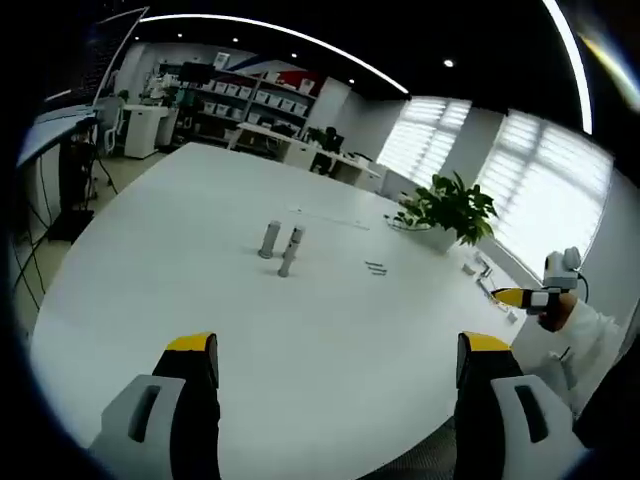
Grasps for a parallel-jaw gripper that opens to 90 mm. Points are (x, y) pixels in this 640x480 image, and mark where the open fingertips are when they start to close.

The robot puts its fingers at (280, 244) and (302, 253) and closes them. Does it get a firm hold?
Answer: Yes

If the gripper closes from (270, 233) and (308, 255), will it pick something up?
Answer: No

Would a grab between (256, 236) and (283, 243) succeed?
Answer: Yes

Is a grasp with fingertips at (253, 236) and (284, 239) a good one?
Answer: Yes

